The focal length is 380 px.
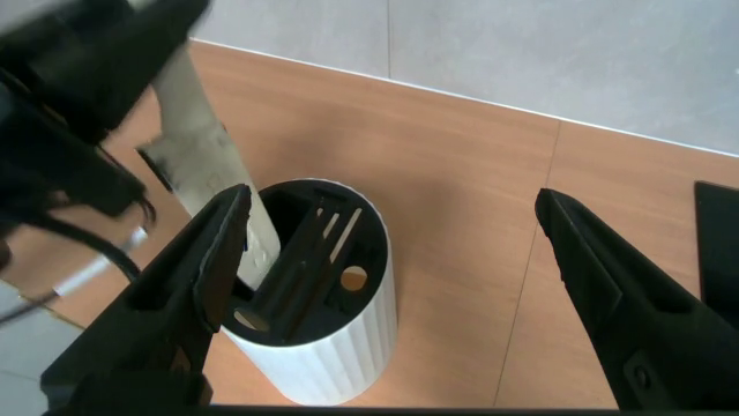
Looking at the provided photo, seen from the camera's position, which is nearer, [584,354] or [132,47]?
[132,47]

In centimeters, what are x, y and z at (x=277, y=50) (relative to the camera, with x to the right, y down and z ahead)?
(-18.9, -33.4, 79.5)

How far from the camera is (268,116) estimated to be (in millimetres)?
737

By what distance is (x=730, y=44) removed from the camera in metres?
0.463

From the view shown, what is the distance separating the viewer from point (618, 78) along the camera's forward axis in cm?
54.5

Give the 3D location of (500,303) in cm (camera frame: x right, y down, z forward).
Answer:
(16.7, 11.9, 47.3)

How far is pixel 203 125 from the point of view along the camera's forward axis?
0.632 ft

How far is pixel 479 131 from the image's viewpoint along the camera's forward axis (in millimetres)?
632

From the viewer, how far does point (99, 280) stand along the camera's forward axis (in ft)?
1.669

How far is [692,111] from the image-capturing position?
21.12 inches

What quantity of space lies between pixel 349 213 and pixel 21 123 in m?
0.215

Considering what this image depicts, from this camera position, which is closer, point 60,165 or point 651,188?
point 60,165

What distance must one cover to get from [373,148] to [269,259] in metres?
0.414

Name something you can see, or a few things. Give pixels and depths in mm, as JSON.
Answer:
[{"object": "black insert", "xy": [307, 272], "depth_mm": 287}]

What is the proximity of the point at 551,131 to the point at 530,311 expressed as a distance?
30.8 centimetres

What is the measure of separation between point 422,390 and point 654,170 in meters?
0.492

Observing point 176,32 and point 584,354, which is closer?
point 176,32

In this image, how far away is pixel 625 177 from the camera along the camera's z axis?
1.903 feet
